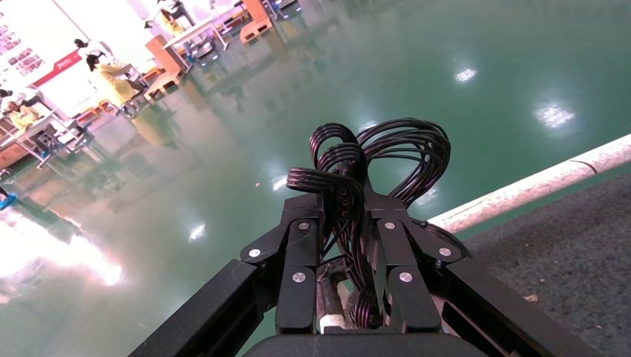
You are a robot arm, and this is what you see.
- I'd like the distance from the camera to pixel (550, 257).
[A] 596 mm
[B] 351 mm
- B
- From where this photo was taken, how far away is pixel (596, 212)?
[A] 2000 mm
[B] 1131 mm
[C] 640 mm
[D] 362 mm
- D
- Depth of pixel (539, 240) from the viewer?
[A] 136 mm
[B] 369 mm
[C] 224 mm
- B
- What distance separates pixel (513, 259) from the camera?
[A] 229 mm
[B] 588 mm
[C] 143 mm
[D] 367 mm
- D
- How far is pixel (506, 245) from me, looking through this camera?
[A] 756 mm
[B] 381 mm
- B
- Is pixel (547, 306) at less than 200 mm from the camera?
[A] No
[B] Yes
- A
